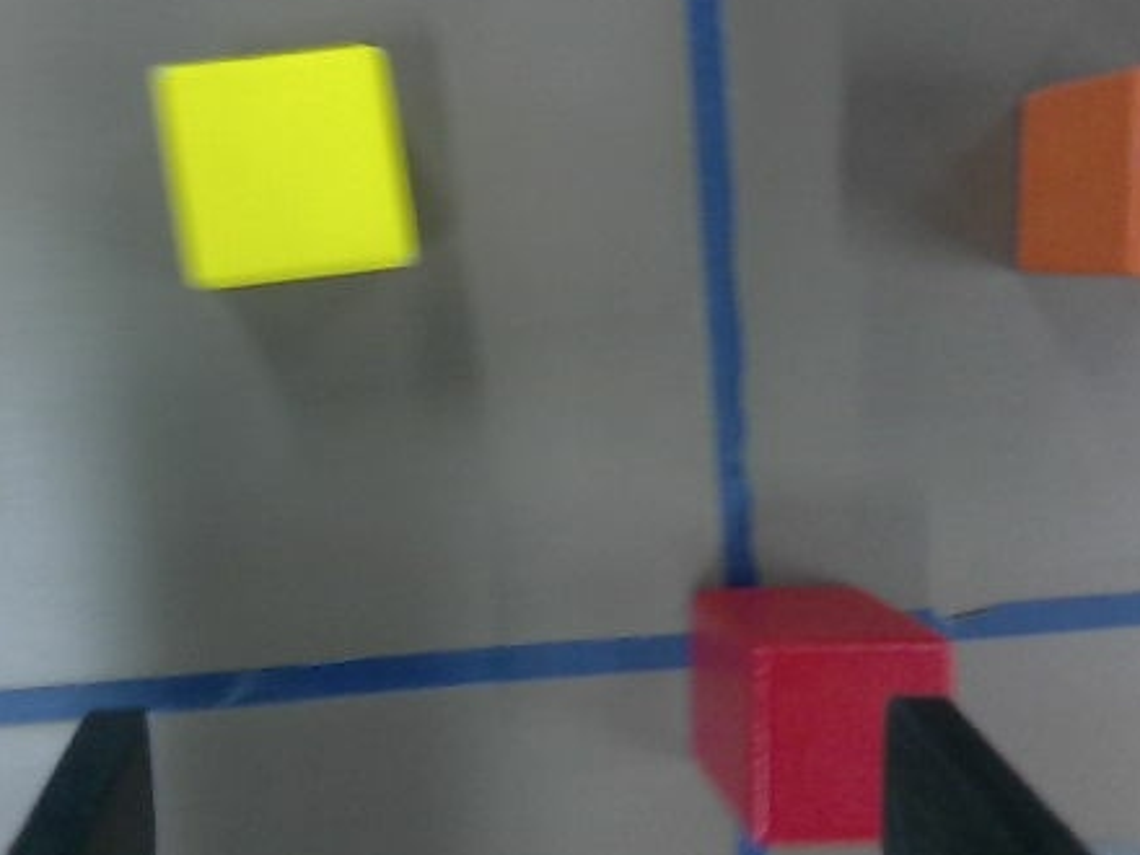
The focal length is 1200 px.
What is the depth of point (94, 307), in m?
0.313
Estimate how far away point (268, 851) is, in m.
0.323
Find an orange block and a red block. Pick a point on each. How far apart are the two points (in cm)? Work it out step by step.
Orange block: pixel (1128, 151), depth ≈ 28.3 cm
Red block: pixel (801, 667), depth ≈ 28.1 cm
Difference in the image plane ≈ 14.4 cm
Depth difference = 28.3 − 28.1 = 0.2 cm
Total distance = √(difference in the image plane² + depth difference²) = √(14.4² + 0.2²) = 14.4 cm
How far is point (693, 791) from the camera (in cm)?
33.1
